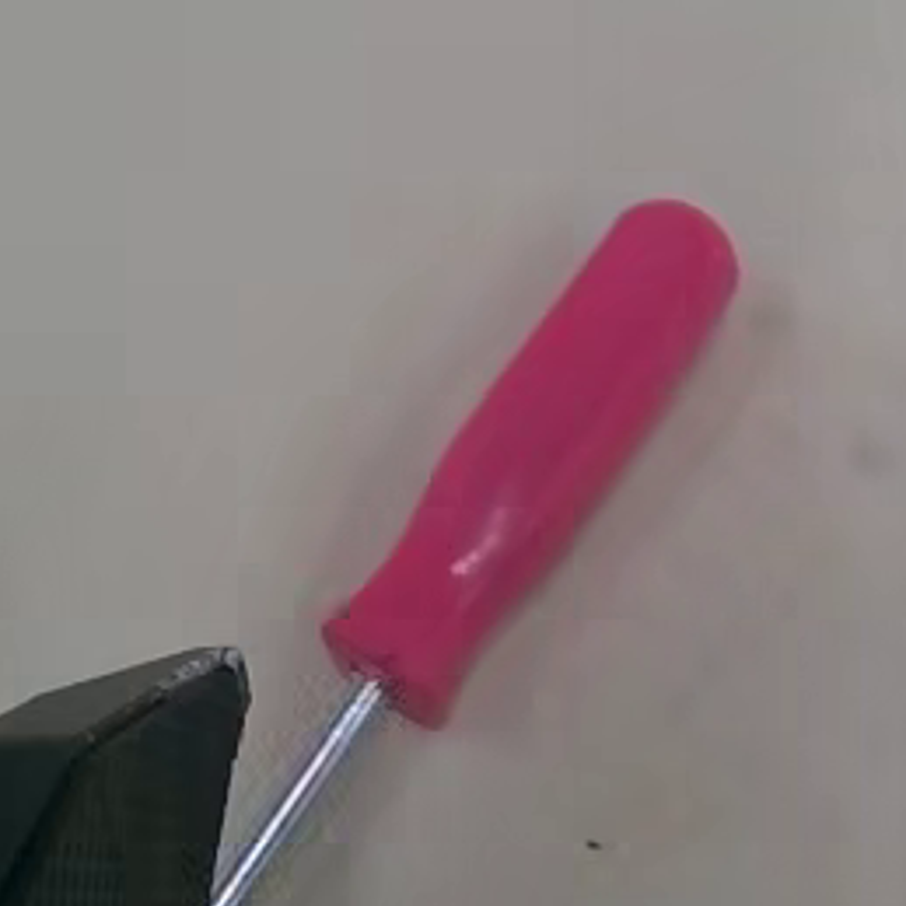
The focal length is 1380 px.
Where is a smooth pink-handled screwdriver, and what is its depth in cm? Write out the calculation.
Position in the image: (578, 397)
Opposite edges: (395, 544), (501, 618)
Apparent size = sqrt((501 - 395)^2 + (618 - 544)^2) = 129 px
Real size: about 1.8 cm
Depth = focal length * real size / apparent size = 1380 * 1.8 / 129 = 19.3 cm
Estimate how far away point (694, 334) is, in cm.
20.8
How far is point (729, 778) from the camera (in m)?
0.181
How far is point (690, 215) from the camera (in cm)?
21.3
